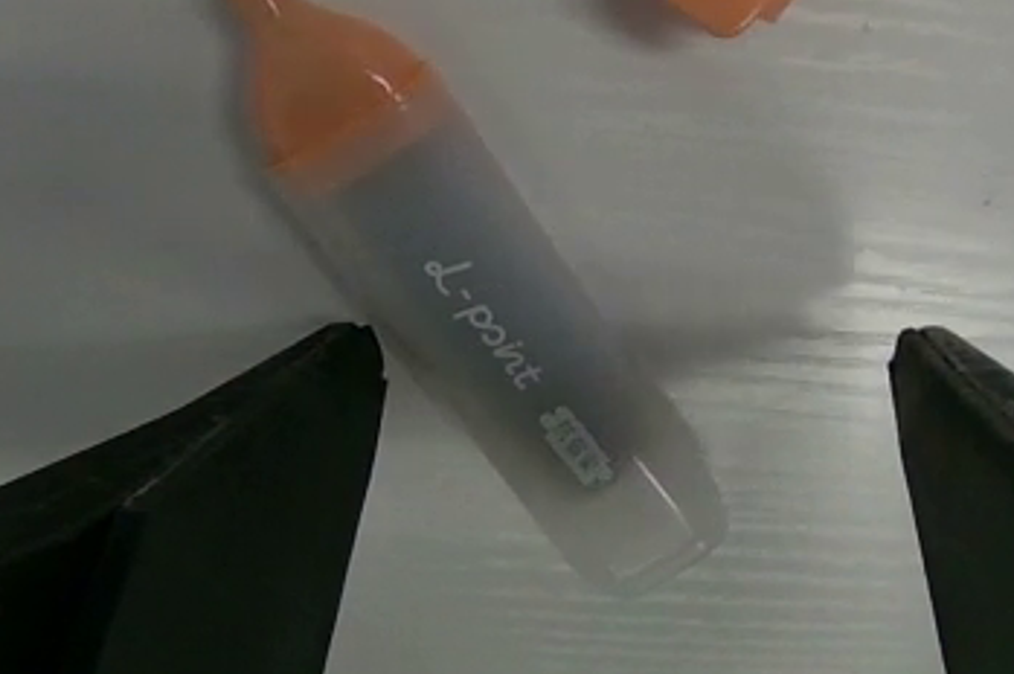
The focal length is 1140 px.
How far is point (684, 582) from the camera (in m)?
0.18
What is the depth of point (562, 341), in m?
0.15
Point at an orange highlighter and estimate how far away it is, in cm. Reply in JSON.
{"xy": [425, 236], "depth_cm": 14.4}
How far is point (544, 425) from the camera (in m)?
0.15
